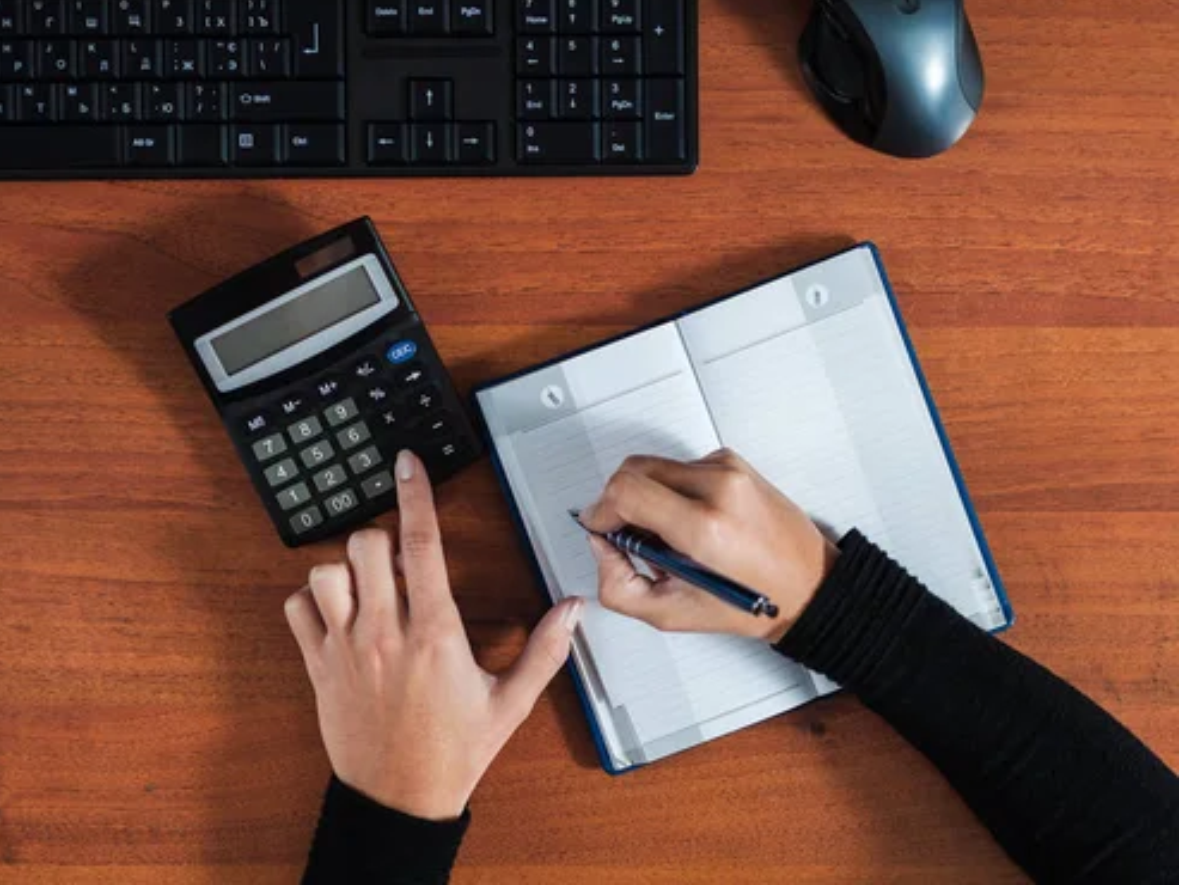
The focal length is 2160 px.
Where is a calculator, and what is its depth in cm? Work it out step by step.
Pixel: (326, 381)
Edge pixels: (271, 259), (383, 510)
Span in pixels = sqrt((383 - 271)^2 + (510 - 259)^2) = 275 px
True span ≈ 12.2 cm
Distance from the camera = focal length * true span / span in pixels = 2160 * 12.2 / 275 = 95.8 cm
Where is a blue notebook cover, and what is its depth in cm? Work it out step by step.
Pixel: (682, 314)
Edge pixels: (520, 529), (936, 410)
Span in pixels = sqrt((936 - 520)^2 + (529 - 410)^2) = 433 px
True span ≈ 19.4 cm
Distance from the camera = focal length * true span / span in pixels = 2160 * 19.4 / 433 = 96.8 cm
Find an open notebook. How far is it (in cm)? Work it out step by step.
Pixel: (778, 417)
Edge pixels: (572, 666), (902, 336)
Span in pixels = sqrt((902 - 572)^2 + (666 - 336)^2) = 467 px
True span ≈ 20.9 cm
Distance from the camera = focal length * true span / span in pixels = 2160 * 20.9 / 467 = 96.7 cm
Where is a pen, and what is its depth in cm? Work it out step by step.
Pixel: (685, 568)
Edge pixels: (570, 513), (778, 613)
Span in pixels = sqrt((778 - 570)^2 + (613 - 513)^2) = 231 px
True span ≈ 9.8 cm
Distance from the camera = focal length * true span / span in pixels = 2160 * 9.8 / 231 = 91.6 cm
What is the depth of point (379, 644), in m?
0.950
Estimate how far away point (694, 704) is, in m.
0.965
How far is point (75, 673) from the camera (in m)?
0.977
